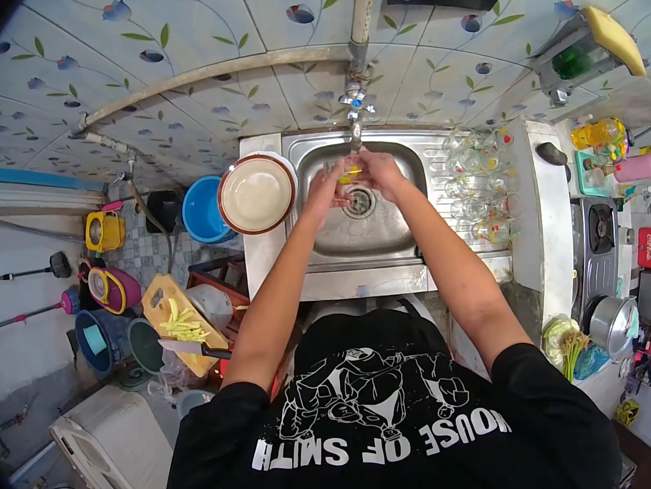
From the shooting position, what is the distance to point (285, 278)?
43.3cm

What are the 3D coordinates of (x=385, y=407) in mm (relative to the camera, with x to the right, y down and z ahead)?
(66, 190, 270)

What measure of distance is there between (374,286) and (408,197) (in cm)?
36.1

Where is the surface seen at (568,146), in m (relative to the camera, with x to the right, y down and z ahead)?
(1.062, -0.455, 0.779)

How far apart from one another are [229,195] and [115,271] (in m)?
1.464

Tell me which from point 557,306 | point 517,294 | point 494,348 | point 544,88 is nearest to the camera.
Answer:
point 494,348

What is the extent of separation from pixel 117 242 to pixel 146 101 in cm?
145.4

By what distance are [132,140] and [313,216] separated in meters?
0.606

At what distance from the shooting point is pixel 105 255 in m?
1.510

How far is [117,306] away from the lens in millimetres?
1266

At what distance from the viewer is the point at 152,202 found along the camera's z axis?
55.47 inches

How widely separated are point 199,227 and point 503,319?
133.3 cm

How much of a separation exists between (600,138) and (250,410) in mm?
1428

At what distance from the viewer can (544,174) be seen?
533mm

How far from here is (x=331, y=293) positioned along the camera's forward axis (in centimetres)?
75.6

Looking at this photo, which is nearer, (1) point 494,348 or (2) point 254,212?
(1) point 494,348

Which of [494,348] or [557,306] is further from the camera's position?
[557,306]

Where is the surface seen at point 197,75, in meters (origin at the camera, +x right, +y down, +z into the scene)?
(-0.226, -0.285, 0.356)

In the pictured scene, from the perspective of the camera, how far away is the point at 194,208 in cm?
124.2

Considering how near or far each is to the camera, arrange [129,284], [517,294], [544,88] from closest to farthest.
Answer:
[544,88]
[517,294]
[129,284]

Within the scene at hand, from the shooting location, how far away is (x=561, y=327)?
492mm

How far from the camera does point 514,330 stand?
254 millimetres

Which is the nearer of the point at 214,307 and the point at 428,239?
the point at 428,239
